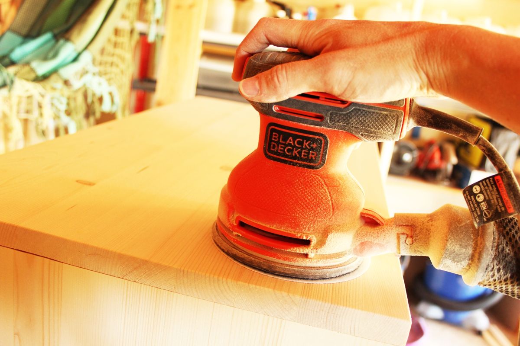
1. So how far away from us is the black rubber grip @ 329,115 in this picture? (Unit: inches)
22.6 in
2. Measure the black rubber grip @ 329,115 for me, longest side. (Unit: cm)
13.5 cm
